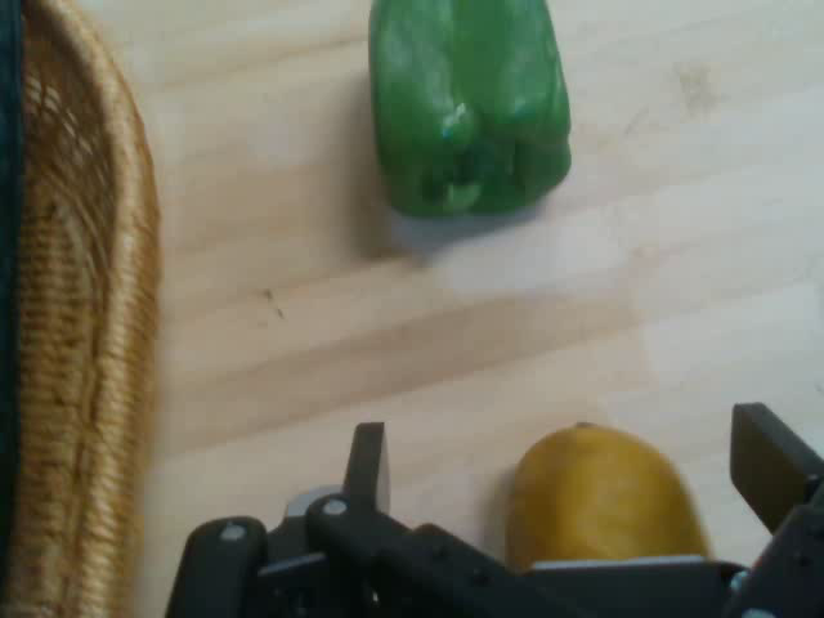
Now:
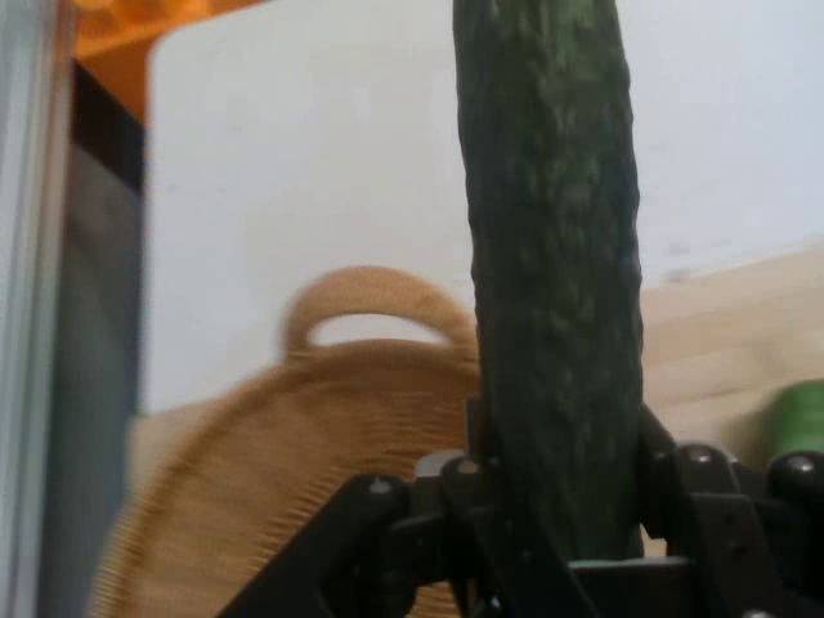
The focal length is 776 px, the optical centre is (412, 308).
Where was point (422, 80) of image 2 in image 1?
out of view
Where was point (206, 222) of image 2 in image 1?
out of view
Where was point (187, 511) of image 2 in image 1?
out of view
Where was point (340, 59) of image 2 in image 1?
out of view
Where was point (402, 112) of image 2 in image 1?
out of view
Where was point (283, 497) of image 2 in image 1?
out of view
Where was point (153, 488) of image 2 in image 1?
out of view
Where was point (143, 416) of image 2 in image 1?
out of view
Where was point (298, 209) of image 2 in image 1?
out of view
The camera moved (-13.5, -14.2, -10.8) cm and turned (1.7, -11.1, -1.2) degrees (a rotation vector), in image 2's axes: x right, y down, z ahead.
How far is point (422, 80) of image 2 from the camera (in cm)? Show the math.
In image 1: out of view, so can't triangulate
Depth by eye ~ 55.0 cm
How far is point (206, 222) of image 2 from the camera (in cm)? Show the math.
In image 1: out of view, so can't triangulate
Depth by eye ~ 54.9 cm
